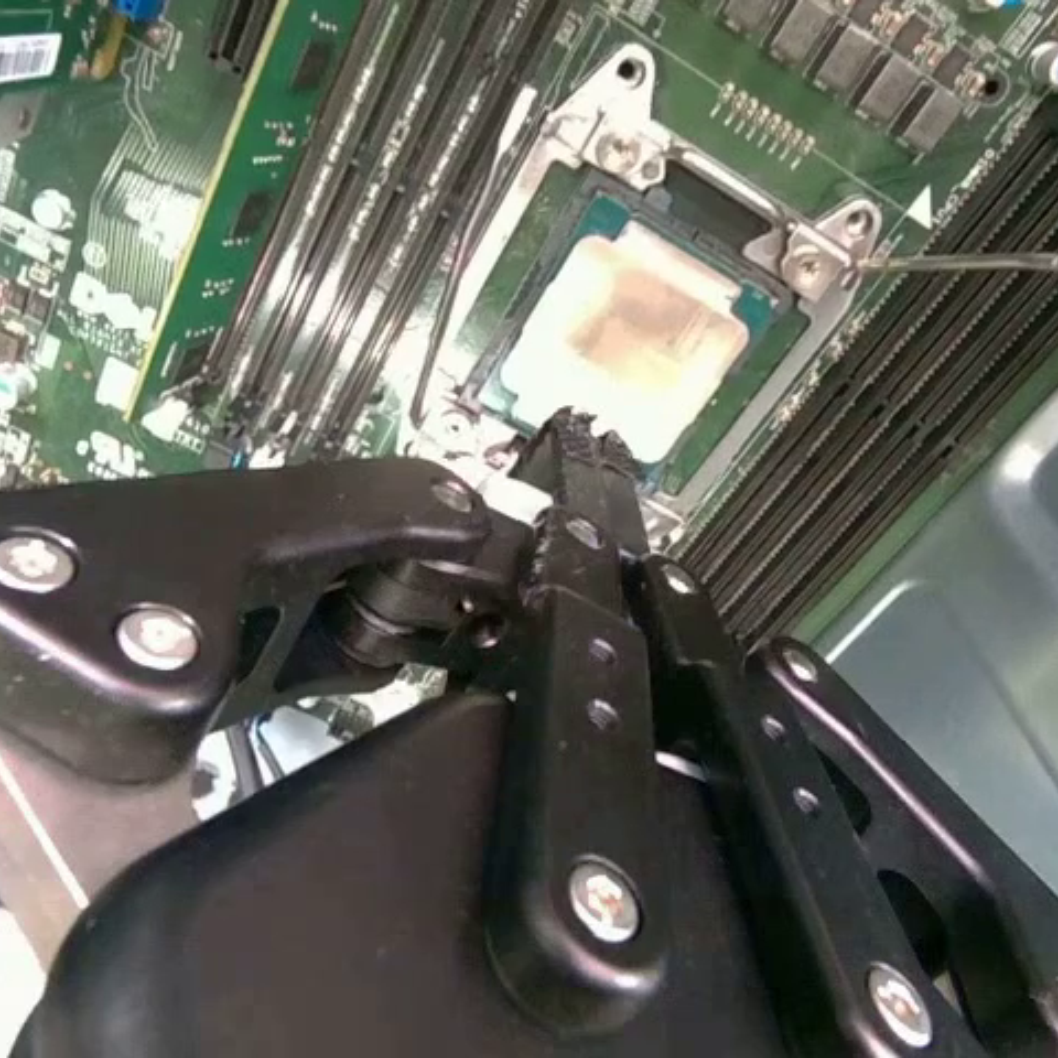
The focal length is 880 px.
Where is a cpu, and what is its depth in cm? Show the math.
Location: (633, 333)
Opposite edges: (540, 297), (707, 400)
Size in pixels = sqrt((707 - 540)**2 + (400 - 297)**2) = 196 px
True size ~ 4.3 cm
Distance = focal length * true size / size in pixels = 880 * 4.3 / 196 = 19.3 cm
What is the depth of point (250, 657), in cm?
9.4
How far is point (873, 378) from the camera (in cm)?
19.6
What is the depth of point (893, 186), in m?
0.176
